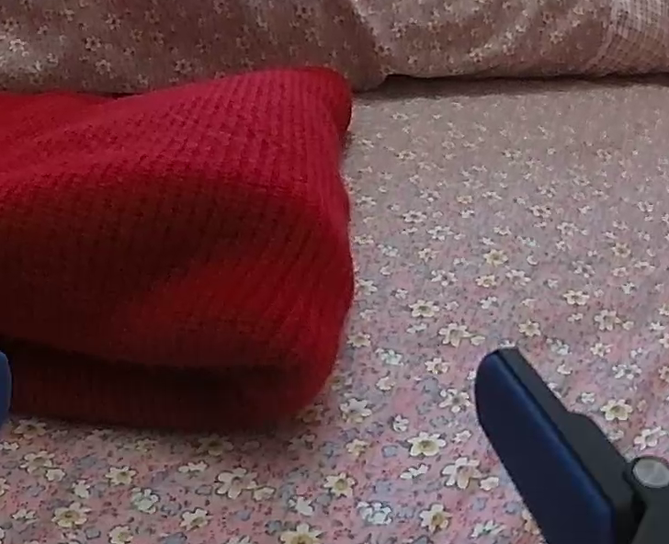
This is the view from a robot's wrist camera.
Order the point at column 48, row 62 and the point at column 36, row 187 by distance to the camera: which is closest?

point at column 36, row 187

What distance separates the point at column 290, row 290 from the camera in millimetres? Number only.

165

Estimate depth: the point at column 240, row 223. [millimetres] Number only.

166

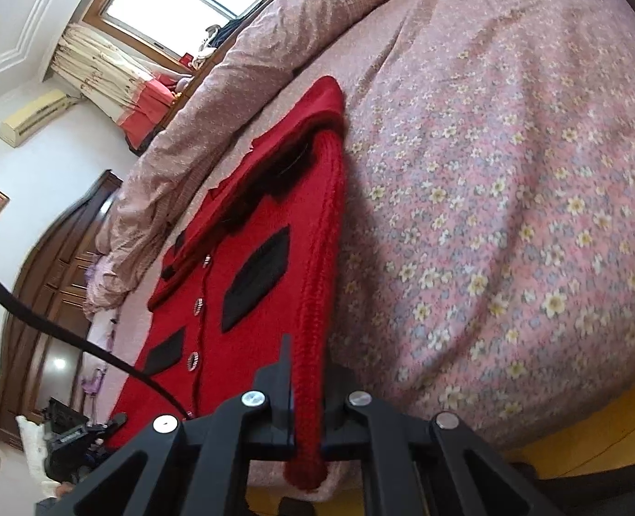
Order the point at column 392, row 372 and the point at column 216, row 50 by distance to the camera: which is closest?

point at column 392, row 372

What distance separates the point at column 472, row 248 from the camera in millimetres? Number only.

124

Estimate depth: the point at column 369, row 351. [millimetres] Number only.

149

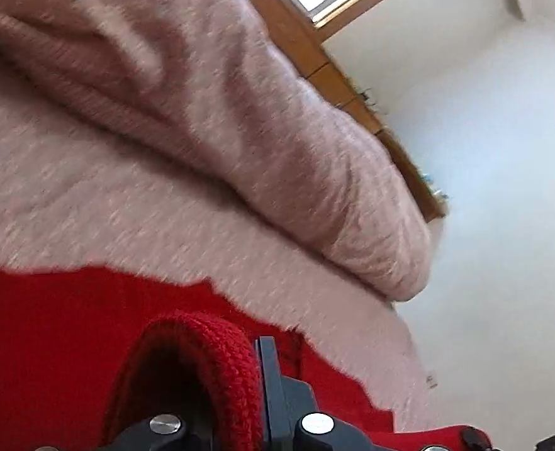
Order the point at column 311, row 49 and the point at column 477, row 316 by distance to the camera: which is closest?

point at column 477, row 316

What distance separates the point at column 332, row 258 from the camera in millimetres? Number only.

666

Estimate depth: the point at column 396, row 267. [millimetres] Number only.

808

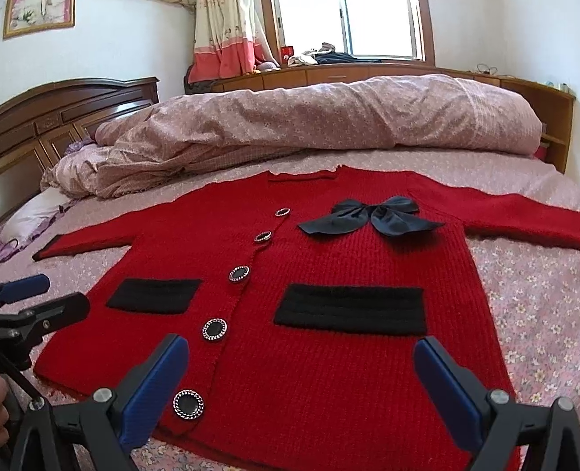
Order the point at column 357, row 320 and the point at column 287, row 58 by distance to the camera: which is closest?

point at column 357, row 320

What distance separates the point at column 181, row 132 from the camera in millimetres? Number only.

611

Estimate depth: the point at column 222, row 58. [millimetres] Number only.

2150

